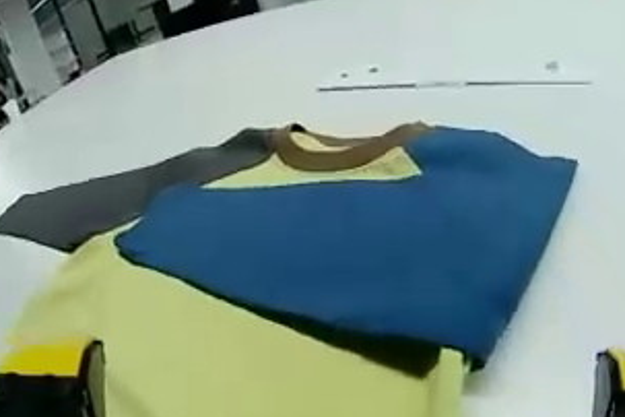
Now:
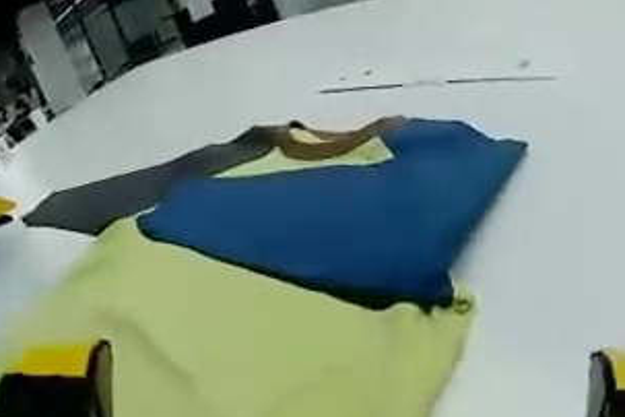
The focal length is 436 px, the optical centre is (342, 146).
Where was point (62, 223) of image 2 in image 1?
[32, 235]
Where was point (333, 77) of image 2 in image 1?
[333, 73]
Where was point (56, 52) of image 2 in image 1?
[33, 41]
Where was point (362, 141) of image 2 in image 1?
[381, 151]
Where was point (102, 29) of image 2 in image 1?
[79, 18]
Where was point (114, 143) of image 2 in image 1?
[89, 141]
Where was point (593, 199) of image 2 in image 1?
out of view
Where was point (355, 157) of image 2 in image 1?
[375, 171]
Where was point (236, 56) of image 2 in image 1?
[219, 48]
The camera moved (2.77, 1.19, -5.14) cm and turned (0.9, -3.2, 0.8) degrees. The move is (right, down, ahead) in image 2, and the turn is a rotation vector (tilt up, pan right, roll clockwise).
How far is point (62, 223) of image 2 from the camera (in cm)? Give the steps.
In image 1: (32, 235)
Lens distortion: too large to triangulate
Estimated depth ≈ 45.6 cm
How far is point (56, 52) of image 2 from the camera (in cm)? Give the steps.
In image 1: (33, 41)
Lens distortion: too large to triangulate
Estimated depth ≈ 511.8 cm
